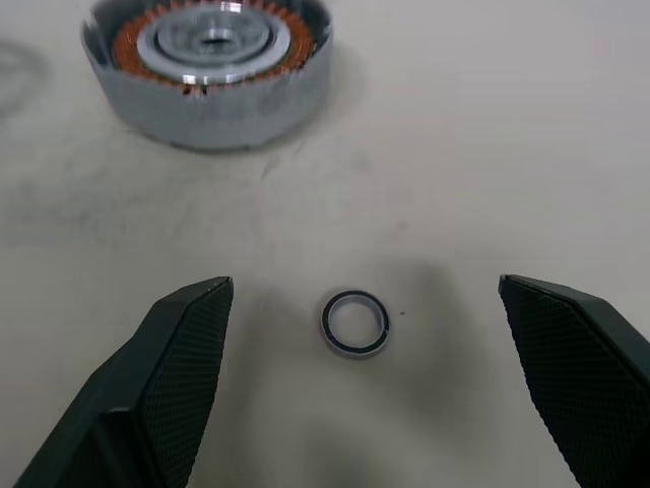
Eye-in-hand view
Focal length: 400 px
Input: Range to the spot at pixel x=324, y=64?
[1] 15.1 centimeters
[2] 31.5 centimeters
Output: 1
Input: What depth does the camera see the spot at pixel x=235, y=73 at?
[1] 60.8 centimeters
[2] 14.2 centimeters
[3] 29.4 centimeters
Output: 2
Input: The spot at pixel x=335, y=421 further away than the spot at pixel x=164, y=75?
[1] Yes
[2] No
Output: 2
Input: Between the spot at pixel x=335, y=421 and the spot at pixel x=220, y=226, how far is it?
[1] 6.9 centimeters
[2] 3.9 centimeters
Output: 1
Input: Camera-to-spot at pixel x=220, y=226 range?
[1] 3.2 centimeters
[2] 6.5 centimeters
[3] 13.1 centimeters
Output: 3
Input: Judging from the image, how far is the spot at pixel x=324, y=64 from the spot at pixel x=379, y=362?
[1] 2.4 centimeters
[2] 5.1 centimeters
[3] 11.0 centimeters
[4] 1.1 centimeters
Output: 3
